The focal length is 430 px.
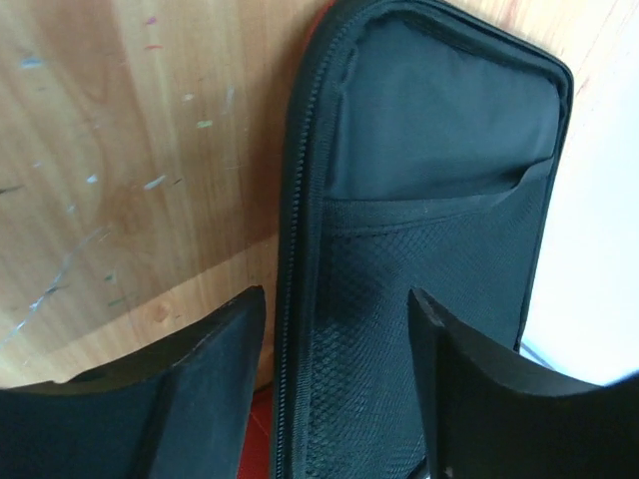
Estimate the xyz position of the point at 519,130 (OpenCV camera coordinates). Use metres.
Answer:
(0.107, -0.058, 0.220)

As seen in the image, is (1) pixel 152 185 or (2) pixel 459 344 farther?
(1) pixel 152 185

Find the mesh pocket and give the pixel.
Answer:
(372, 289)

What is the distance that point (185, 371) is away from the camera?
8.1 cm

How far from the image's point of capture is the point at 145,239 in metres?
0.131

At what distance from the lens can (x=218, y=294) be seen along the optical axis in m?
0.174

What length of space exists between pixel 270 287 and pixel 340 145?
0.316 feet

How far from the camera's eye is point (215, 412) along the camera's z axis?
0.098m

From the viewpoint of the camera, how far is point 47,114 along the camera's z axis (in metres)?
0.092

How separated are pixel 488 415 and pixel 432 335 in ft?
0.130

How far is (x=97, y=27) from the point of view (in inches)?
3.46

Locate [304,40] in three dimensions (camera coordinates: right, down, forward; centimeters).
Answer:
(-0.4, -5.7, 12.3)

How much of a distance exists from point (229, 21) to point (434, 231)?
10.6 cm

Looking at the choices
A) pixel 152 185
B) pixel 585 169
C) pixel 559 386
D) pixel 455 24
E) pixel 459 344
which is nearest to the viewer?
pixel 559 386

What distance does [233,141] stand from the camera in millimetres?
129

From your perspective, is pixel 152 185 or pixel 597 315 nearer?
pixel 152 185

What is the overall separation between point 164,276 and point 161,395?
8.1 centimetres

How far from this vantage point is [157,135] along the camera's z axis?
112mm
